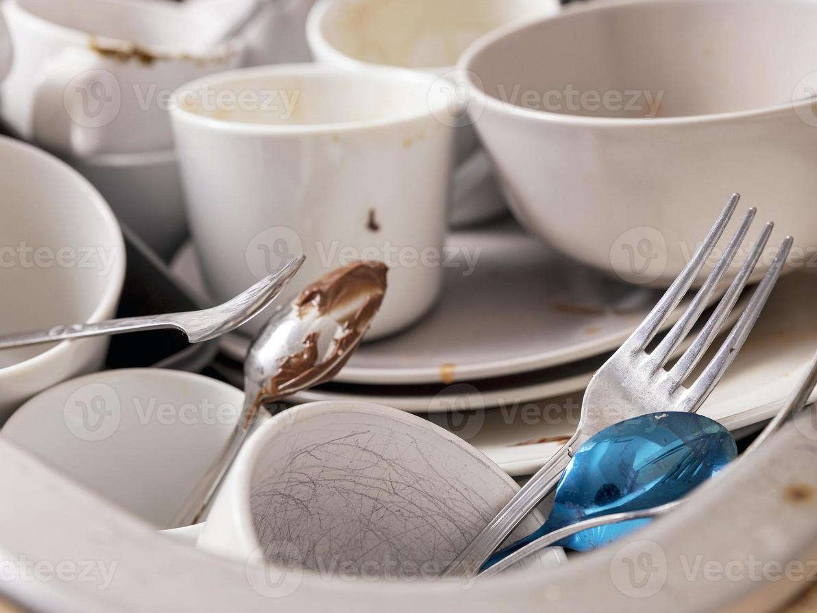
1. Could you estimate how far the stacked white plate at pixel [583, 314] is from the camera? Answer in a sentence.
I'd say 17.3 inches.
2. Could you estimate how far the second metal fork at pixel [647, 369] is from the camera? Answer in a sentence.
I'd say 14.0 inches.
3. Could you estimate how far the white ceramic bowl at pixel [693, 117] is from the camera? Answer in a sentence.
I'd say 15.2 inches.
